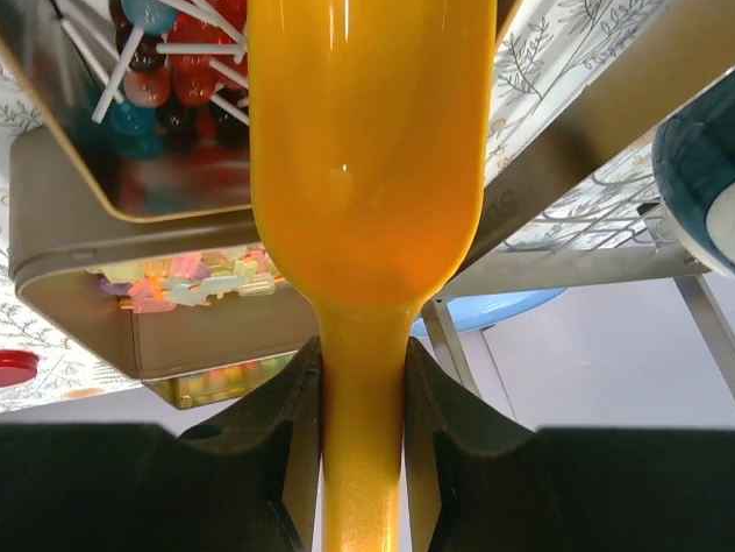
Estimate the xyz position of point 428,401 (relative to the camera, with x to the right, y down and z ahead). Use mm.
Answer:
(12, 24, 87)

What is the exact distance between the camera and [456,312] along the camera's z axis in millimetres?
558

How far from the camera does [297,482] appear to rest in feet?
0.26

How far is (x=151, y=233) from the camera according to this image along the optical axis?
0.515 ft

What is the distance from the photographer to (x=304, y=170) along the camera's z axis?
4.11 inches

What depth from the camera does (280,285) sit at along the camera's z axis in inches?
13.59

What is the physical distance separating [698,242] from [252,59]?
0.559ft

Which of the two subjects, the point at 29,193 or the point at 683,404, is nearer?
the point at 29,193

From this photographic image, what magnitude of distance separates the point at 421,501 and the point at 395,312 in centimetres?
4.5

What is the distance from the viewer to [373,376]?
0.378 ft

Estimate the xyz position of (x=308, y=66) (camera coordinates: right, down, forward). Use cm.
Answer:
(-1.3, -4.5, 9.9)

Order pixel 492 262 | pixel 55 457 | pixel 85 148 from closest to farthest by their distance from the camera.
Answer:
pixel 55 457 → pixel 85 148 → pixel 492 262

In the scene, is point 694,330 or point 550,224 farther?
point 694,330

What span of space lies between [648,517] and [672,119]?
189mm

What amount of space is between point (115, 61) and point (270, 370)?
15.90 inches

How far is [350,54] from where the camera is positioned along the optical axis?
99 millimetres

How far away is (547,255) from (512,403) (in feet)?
1.59

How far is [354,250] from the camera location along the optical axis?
4.29 inches

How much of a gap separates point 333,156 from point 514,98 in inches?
6.26

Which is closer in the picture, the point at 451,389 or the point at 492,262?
the point at 451,389

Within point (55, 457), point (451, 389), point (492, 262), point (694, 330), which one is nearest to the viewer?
point (55, 457)

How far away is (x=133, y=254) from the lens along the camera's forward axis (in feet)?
0.51

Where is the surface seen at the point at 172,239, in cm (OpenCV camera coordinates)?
(-6.8, -1.3, 15.9)
